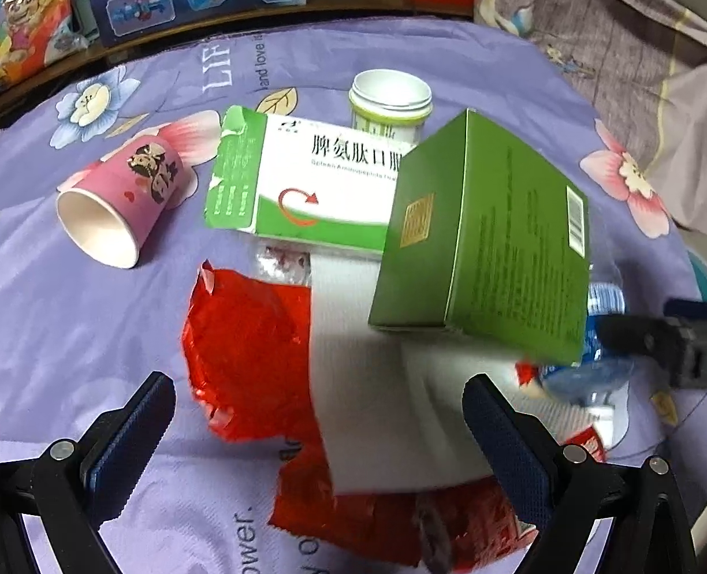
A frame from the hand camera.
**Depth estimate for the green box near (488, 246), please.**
around 13.0 cm

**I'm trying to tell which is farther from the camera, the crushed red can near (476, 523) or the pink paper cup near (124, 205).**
the pink paper cup

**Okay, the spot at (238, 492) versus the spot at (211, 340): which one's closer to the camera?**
the spot at (211, 340)

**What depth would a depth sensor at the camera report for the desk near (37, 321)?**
around 19.1 cm

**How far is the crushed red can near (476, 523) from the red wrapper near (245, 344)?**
around 11.5 cm

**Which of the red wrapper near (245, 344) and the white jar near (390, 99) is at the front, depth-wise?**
the red wrapper

